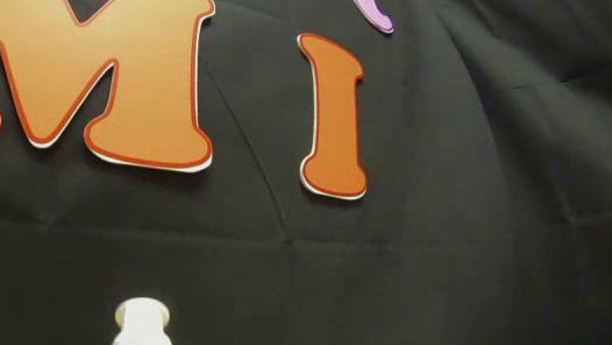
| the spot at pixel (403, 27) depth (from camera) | 100.8 cm. |
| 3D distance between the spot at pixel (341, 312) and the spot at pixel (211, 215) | 33.5 cm. |
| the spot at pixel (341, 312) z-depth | 63.5 cm. |
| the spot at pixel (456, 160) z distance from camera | 89.4 cm. |
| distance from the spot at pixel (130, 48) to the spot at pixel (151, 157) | 17.3 cm. |
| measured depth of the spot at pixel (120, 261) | 37.4 cm. |
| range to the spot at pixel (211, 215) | 47.5 cm. |
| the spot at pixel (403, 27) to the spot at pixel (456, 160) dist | 44.4 cm. |
